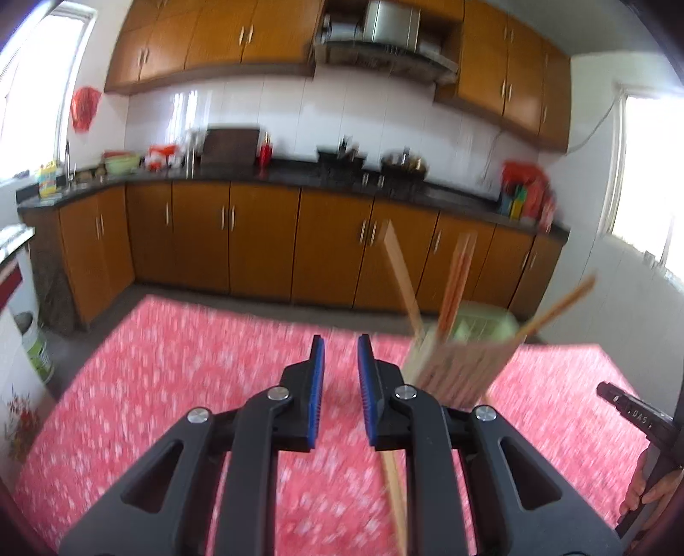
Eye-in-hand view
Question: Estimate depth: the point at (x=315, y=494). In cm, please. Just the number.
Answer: 20

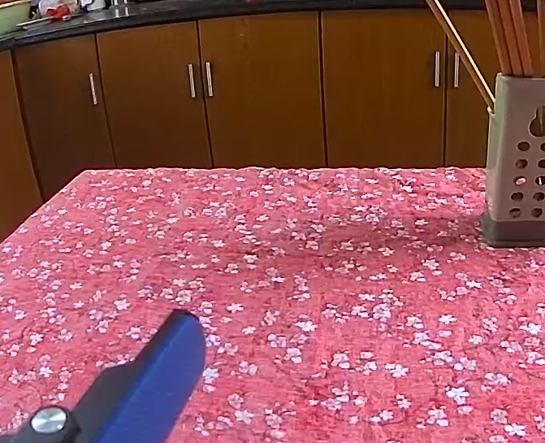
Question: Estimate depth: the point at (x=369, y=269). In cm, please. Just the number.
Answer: 37

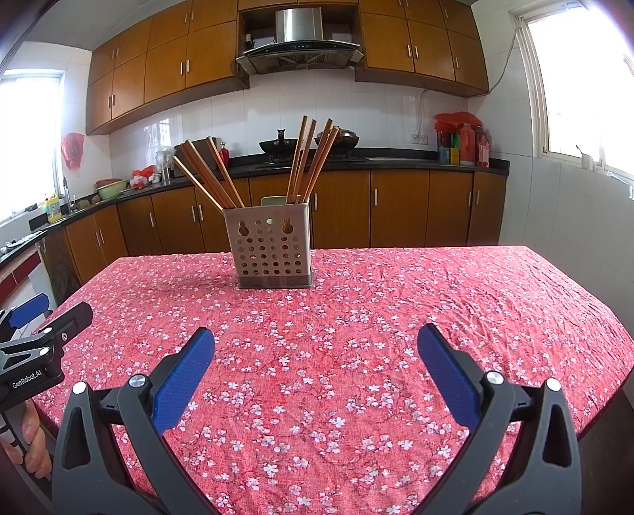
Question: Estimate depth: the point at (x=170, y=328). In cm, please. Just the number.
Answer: 31

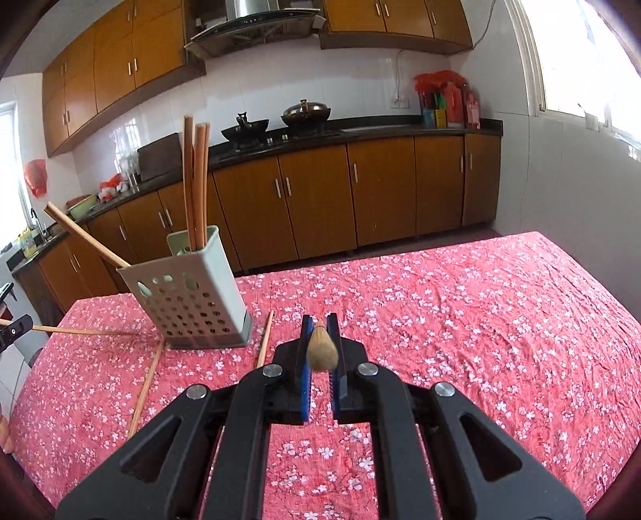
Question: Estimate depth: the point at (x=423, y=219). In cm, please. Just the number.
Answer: 153

